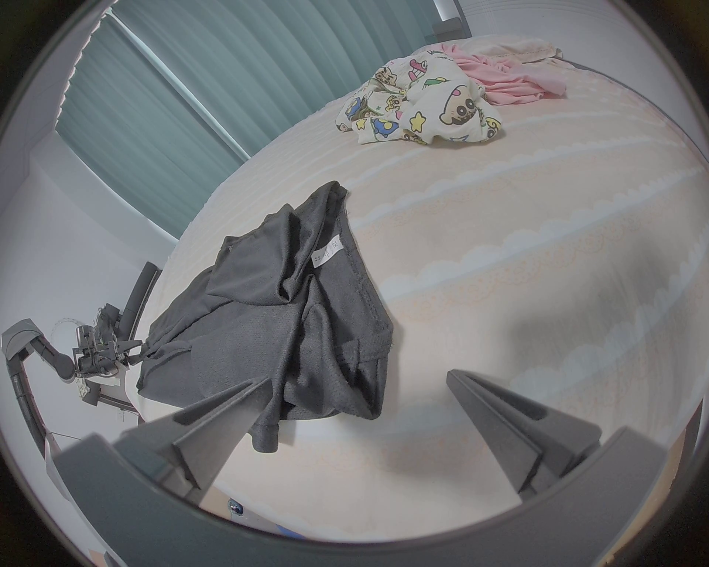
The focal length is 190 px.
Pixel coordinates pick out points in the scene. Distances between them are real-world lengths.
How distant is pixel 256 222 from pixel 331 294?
24.5cm

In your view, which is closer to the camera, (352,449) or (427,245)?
(352,449)

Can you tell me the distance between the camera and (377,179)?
191 mm

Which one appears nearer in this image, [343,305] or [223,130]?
[343,305]

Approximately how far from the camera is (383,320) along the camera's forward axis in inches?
4.39

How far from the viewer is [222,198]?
27.94 inches

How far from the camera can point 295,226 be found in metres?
0.193

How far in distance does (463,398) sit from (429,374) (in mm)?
23

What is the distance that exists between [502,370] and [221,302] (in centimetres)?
27.5

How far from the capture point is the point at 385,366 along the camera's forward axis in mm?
98

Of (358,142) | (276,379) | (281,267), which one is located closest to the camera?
(276,379)

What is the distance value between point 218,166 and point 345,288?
6.608ft

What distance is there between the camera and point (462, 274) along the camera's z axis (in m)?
0.106

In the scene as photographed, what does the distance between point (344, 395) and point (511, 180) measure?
0.632 ft

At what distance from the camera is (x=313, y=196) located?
202mm

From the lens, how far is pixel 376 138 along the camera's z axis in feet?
0.781

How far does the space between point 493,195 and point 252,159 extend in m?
1.273

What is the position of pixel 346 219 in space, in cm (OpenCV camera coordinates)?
(-0.7, -6.2, 17.9)

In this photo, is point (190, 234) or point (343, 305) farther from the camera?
point (190, 234)

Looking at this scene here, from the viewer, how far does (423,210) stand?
14.3 cm

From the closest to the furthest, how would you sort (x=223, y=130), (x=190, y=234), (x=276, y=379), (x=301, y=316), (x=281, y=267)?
(x=276, y=379)
(x=301, y=316)
(x=281, y=267)
(x=190, y=234)
(x=223, y=130)

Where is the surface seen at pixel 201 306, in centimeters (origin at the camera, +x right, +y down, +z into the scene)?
(-22.9, 3.4, 23.7)

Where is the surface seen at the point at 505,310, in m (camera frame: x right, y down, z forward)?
(0.081, 0.014, 0.085)
